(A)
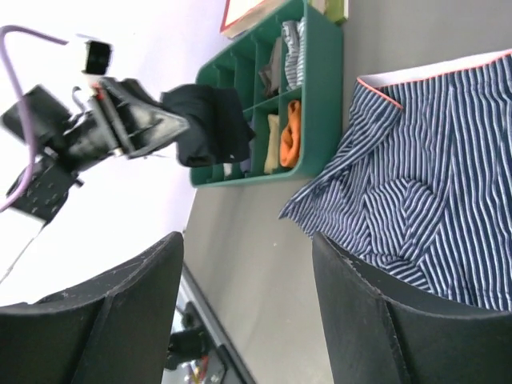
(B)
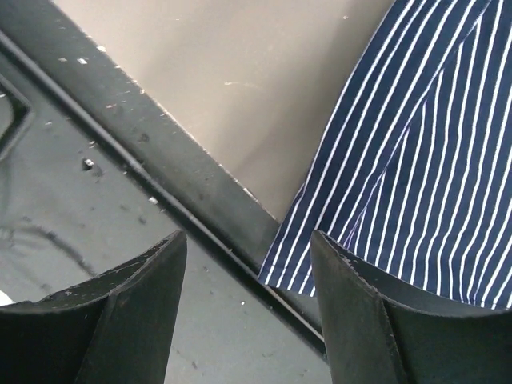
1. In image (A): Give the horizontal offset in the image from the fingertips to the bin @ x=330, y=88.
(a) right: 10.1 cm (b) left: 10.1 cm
(a)
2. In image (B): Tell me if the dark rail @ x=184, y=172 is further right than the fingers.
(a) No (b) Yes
(a)
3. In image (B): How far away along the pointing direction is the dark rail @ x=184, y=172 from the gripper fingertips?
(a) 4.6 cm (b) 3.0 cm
(a)
